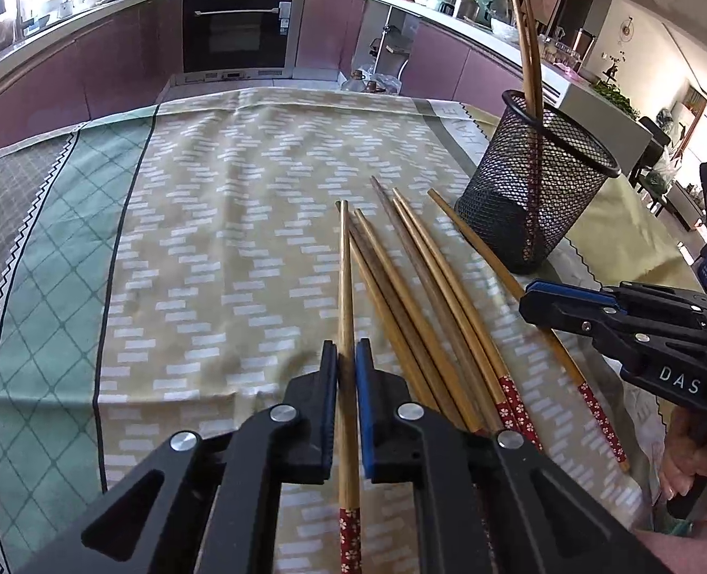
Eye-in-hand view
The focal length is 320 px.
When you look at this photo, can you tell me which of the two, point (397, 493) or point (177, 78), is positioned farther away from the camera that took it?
point (177, 78)

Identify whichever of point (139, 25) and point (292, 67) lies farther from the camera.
point (292, 67)

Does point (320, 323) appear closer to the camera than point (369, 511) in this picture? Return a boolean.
False

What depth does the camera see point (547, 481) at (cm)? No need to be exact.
5

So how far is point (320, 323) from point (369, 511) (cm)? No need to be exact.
9

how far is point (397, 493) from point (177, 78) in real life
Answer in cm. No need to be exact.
263

